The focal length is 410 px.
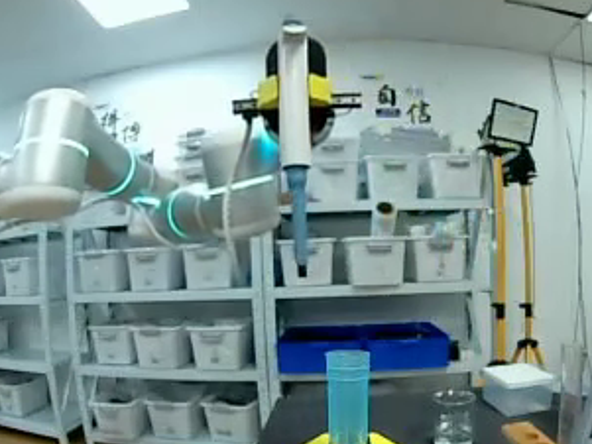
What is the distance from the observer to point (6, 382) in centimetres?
229.1

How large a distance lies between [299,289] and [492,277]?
0.963 metres

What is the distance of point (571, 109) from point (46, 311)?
3.757 metres

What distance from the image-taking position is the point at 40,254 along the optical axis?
217.3cm

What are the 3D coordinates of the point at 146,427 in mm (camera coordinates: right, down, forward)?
(-924, 1162, 2127)

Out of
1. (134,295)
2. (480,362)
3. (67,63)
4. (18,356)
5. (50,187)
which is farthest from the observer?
(67,63)

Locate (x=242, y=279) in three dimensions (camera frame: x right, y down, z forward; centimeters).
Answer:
(-28.3, 30.0, 217.6)

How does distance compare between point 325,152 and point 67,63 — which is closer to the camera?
point 325,152

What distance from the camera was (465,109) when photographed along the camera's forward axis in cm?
257.2

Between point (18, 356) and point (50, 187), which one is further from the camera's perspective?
point (18, 356)

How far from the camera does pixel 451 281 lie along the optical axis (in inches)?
76.27

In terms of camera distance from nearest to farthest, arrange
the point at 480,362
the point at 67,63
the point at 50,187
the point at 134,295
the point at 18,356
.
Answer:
the point at 50,187 → the point at 480,362 → the point at 134,295 → the point at 18,356 → the point at 67,63

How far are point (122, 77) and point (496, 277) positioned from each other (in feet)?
9.607

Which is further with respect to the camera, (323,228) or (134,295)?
(323,228)

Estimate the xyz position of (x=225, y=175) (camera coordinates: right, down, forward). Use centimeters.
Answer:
(-10.3, -6.8, 59.7)

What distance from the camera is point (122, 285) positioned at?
7.251 feet

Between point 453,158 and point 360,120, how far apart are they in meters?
0.811

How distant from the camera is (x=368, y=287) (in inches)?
76.66

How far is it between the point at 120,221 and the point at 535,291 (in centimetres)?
257.5

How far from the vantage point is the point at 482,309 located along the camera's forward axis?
232.8cm

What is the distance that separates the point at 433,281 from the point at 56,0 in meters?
2.700

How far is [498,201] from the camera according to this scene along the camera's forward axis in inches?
73.08

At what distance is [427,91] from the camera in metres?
2.619
